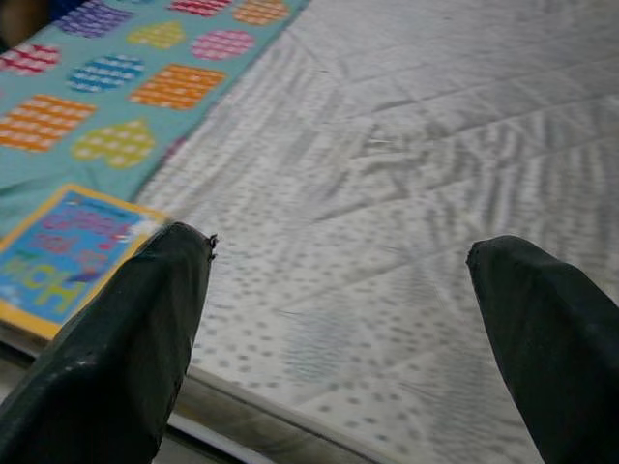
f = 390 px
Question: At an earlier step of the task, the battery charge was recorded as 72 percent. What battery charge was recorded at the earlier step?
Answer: 72 percent

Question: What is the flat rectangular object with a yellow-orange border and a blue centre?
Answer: It appears to be a book with a colourful cover.

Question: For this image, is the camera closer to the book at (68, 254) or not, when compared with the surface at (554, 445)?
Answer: No.

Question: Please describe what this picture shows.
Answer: The picture shows two dark gripper fingers over a pale, patterned quilted surface, with a colourful book and a teal fabric item decorated with checked shapes on the left.

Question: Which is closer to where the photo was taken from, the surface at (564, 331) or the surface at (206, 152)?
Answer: The surface at (564, 331).

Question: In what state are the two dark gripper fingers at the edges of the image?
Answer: Open and spread apart

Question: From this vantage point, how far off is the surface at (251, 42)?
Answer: 82.4 cm.

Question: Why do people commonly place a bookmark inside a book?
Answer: A bookmark marks the page at which the reader stopped so that it can be found again easily.

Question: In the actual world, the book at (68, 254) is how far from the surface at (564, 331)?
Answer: 52.0 cm.

